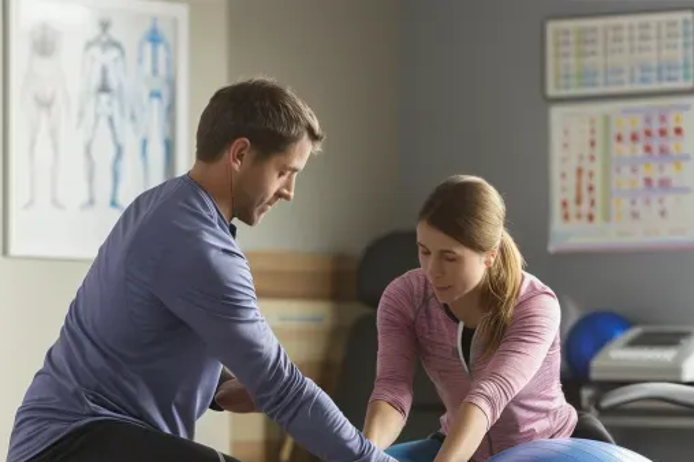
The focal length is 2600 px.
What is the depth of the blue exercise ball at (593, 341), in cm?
769.4
